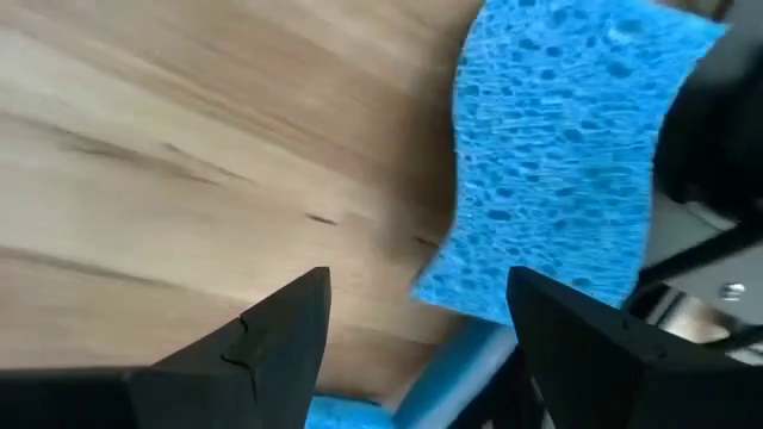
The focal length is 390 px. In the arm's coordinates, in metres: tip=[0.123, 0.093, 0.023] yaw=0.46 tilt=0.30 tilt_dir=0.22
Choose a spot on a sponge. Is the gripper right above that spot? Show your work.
Sponge: at (560, 155)
Where the gripper would land: (374, 202)
Offset right in the picture: about 0.054 m
Offset up in the picture: about 0.027 m
Picture right, in the arm's axes = (cos(yaw), sin(yaw)) = (cos(0.46), sin(0.46)) = (0.896, 0.444)
Picture up, in the arm's axes = (-sin(yaw), cos(yaw)) = (-0.444, 0.896)
Move = offset right * picture right + offset up * picture up = 0.054 * (0.896, 0.444) + 0.027 * (-0.444, 0.896) = (0.036, 0.048) m
Goal = tip + move = (0.123, 0.093) + (0.036, 0.048) = (0.159, 0.141) m
Distance to move = sqrt(0.036^2 + 0.048^2) = 0.060 m
Lined up (within 0.02 m)? 0.060 >= 0.02, so no
